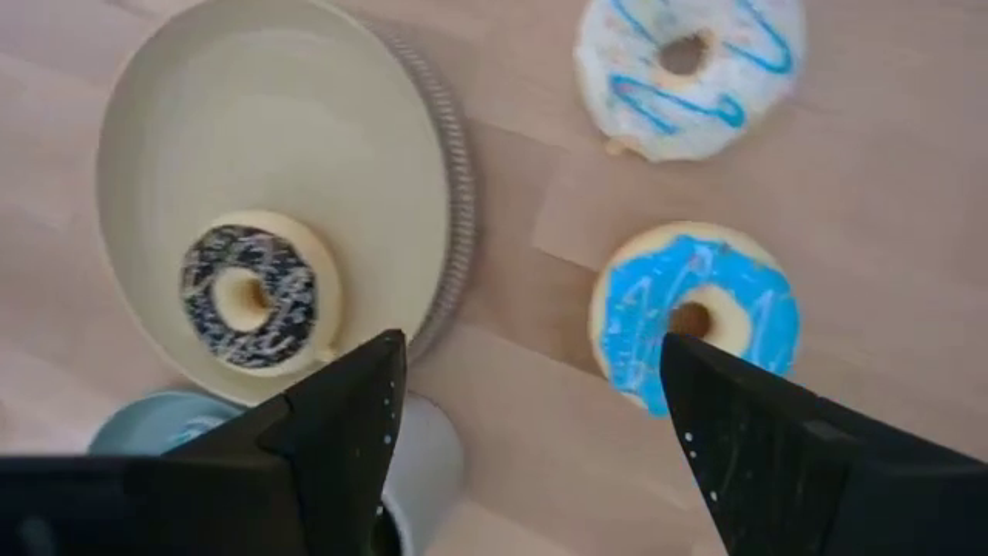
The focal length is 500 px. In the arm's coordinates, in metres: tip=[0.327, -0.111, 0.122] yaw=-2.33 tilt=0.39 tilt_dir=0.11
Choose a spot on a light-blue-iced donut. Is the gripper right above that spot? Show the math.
Light-blue-iced donut: at (690, 264)
Going straight down, the gripper lands at: (593, 294)
Offset right in the image ≈ 0.037 m
Offset up in the image ≈ 0.013 m
Image right, in the arm's axes = (cos(yaw), sin(yaw)) = (cos(-2.33), sin(-2.33)) = (-0.688, -0.725)
Image up, in the arm's axes = (-sin(yaw), cos(yaw)) = (0.725, -0.688)
Move = offset right × image right + offset up × image up = 0.037 × (-0.688, -0.725) + 0.013 × (0.725, -0.688) = (-0.016, -0.036) m
Goal = tip + move = (0.327, -0.111) + (-0.016, -0.036) = (0.311, -0.147) m
Distance to move = √((-0.016)² + (-0.036)²) = 0.039 m
Lined up (within 0.02 m)? 0.039 ≥ 0.02, so no
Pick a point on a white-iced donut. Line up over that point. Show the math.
White-iced donut: at (667, 115)
Going straight down, the gripper lands at: (593, 294)
Offset right in the image ≈ 0.027 m
Offset up in the image ≈ 0.071 m
Image right, in the arm's axes = (cos(yaw), sin(yaw)) = (cos(-2.33), sin(-2.33)) = (-0.688, -0.725)
Image up, in the arm's axes = (-sin(yaw), cos(yaw)) = (0.725, -0.688)
Move = offset right × image right + offset up × image up = 0.027 × (-0.688, -0.725) + 0.071 × (0.725, -0.688) = (0.033, -0.068) m
Goal = tip + move = (0.327, -0.111) + (0.033, -0.068) = (0.360, -0.179) m
Distance to move = √(0.033² + (-0.068)²) = 0.076 m
Already lined up (within 0.02 m)? 0.076 ≥ 0.02, so no
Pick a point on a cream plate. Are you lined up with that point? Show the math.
Cream plate: at (269, 115)
Going straight down, the gripper lands at: (593, 294)
Offset right in the image ≈ -0.168 m
Offset up in the image ≈ 0.085 m
Image right, in the arm's axes = (cos(yaw), sin(yaw)) = (cos(-2.33), sin(-2.33)) = (-0.688, -0.725)
Image up, in the arm's axes = (-sin(yaw), cos(yaw)) = (0.725, -0.688)
Move = offset right × image right + offset up × image up = -0.168 × (-0.688, -0.725) + 0.085 × (0.725, -0.688) = (0.177, 0.063) m
Goal = tip + move = (0.327, -0.111) + (0.177, 0.063) = (0.504, -0.048) m
Distance to move = √(0.177² + 0.063²) = 0.188 m
Lined up (within 0.02 m)? 0.188 ≥ 0.02, so no
